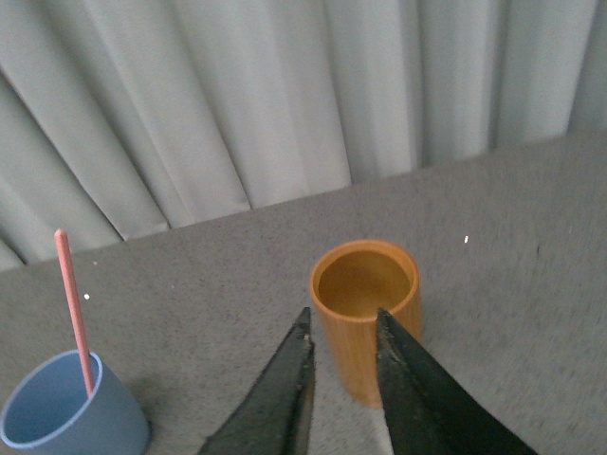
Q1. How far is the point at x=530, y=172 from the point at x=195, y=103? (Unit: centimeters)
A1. 47.4 centimeters

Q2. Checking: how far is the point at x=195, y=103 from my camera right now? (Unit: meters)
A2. 0.501 meters

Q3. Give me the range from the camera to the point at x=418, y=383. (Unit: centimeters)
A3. 7.2 centimeters

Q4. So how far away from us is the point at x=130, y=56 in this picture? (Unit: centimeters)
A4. 44.4 centimeters

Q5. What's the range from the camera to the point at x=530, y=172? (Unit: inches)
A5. 20.9 inches

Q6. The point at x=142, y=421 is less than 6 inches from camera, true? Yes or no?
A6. no

